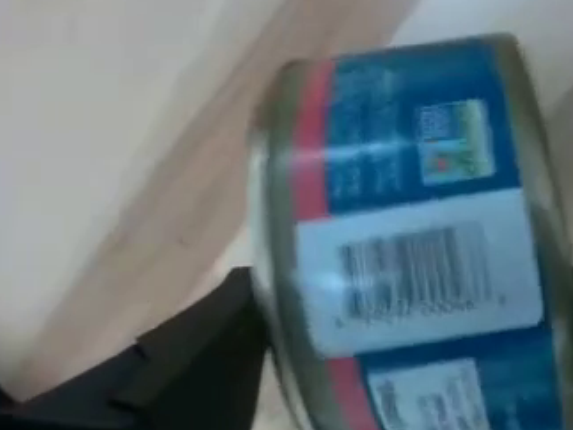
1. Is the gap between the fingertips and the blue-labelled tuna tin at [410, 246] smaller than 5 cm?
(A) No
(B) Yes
(B) Yes
